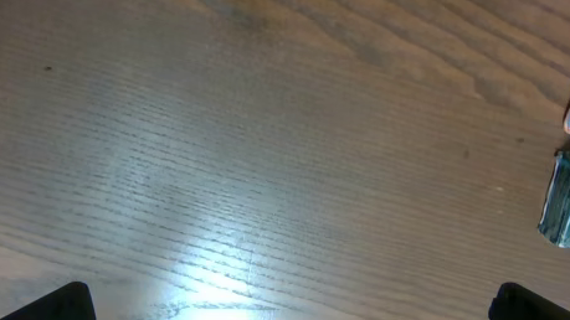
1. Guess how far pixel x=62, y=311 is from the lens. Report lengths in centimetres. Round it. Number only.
8
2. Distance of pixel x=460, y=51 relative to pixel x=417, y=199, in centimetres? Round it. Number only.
10
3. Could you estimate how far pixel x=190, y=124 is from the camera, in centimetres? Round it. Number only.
25
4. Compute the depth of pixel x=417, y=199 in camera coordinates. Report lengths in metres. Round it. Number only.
0.28
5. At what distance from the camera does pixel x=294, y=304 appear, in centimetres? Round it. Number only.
29
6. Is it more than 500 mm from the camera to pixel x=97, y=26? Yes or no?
No
